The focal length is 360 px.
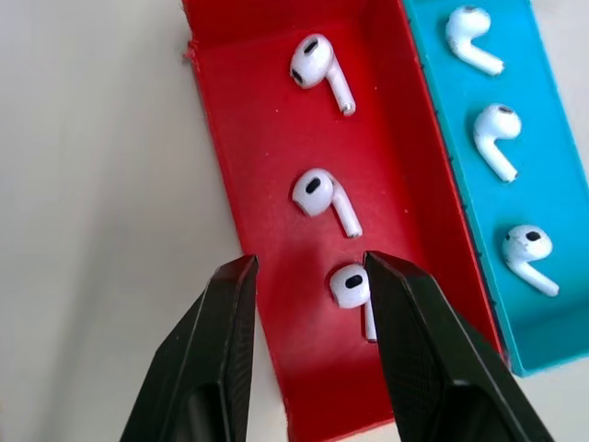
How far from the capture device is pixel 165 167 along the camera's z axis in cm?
17.8

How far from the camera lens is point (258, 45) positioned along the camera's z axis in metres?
0.187

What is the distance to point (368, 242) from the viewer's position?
0.624 feet

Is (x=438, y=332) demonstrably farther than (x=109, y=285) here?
No

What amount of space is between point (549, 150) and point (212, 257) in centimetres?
19.5

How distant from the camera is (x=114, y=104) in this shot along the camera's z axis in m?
0.176

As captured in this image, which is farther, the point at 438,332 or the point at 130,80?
the point at 130,80

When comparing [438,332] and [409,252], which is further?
[409,252]

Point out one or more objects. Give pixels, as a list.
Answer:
- red tray (248, 119)

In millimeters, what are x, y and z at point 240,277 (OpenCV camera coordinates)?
(-11, 12, 79)

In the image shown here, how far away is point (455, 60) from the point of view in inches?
7.89

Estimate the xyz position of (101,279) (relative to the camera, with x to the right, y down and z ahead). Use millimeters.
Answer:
(-90, 28, 172)

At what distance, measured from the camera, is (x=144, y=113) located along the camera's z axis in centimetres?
17.8

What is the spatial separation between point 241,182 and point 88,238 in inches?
3.05

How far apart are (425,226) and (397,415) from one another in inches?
4.98

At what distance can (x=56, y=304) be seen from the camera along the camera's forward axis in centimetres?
16.9

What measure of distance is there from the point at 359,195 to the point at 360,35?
0.088 meters

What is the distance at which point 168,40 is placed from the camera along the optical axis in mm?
179
